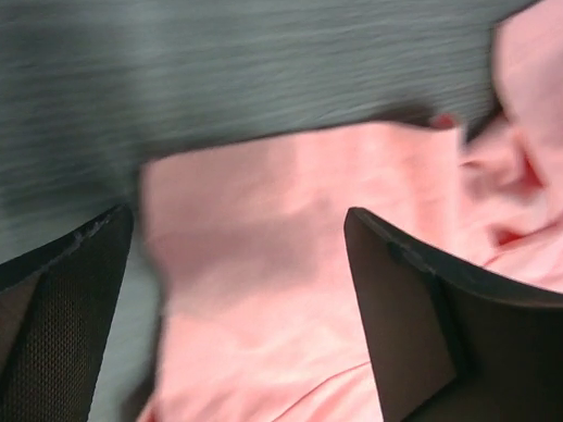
The gap between the jaw tips and the cloth at [263, 345] is about 8.2 cm.
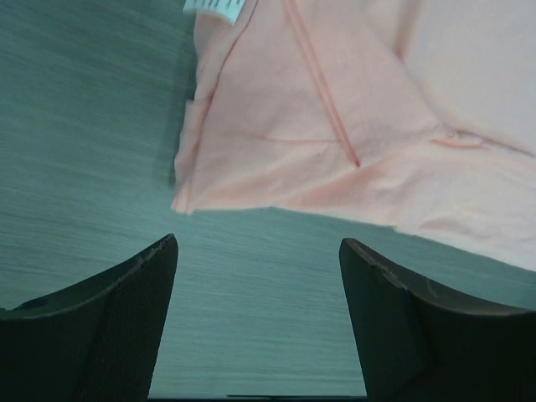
The gap between the jaw tips and the cloth at [313, 117] is about 13.8 cm.
